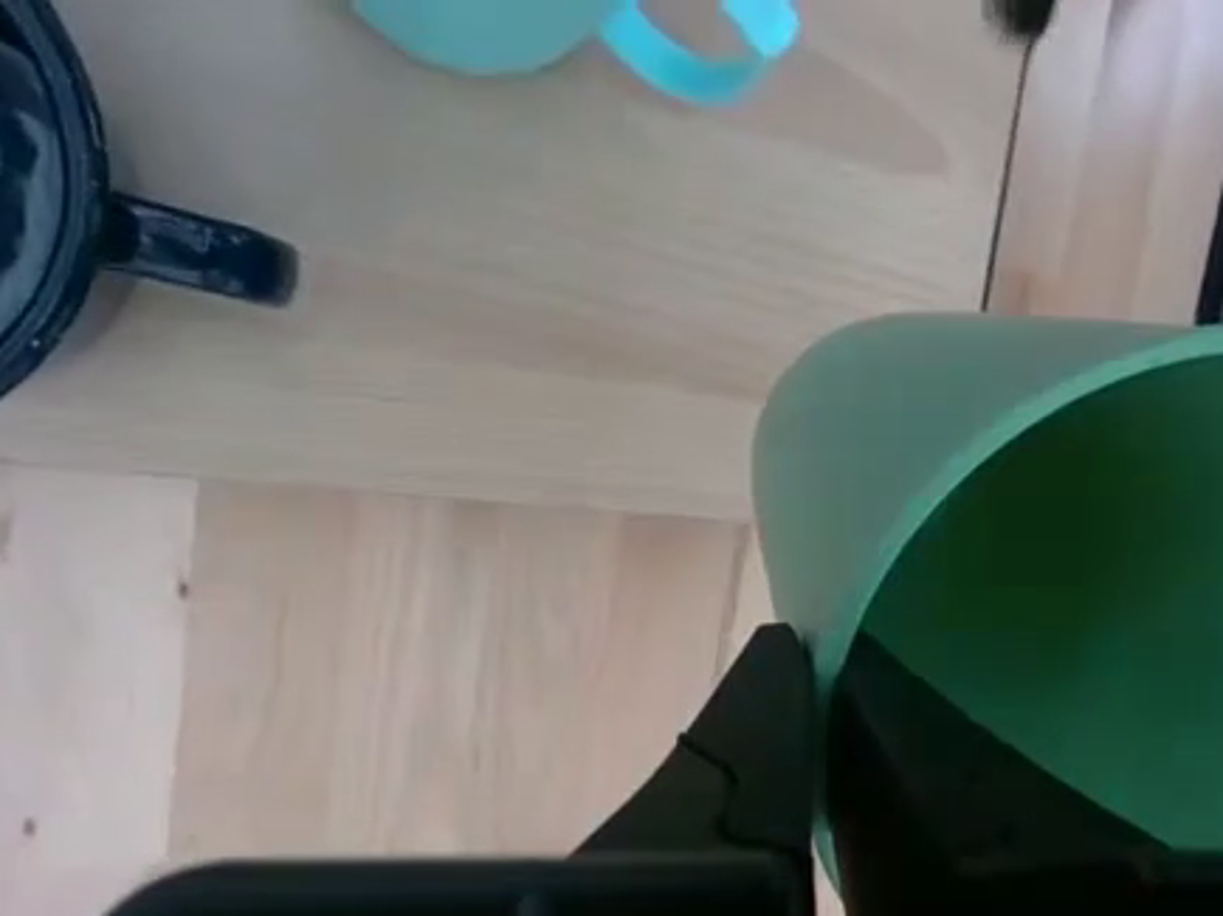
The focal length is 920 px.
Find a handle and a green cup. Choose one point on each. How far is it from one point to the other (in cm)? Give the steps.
Handle: pixel (167, 243), depth: about 17.4 cm
Green cup: pixel (1176, 536), depth: about 14.9 cm
Offset across the image: about 19.0 cm
Depth offset = 17.4 - 14.9 = 2.5 cm
Straight-line distance = sqrt(offset across the image^2 + depth offset^2) = sqrt(19.0^2 + 2.5^2) = 19.2 cm
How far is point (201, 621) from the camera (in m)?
0.287
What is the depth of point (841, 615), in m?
0.091
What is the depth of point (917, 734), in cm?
7.6
